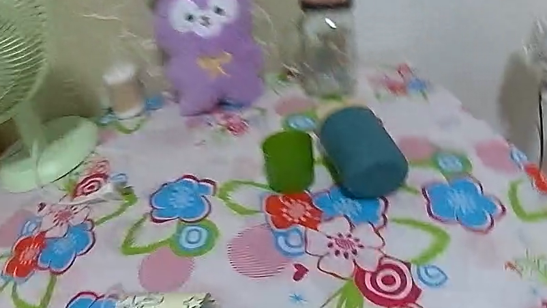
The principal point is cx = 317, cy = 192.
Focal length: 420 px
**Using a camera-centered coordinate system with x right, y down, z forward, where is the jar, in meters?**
(0.007, -0.222, 0.525)

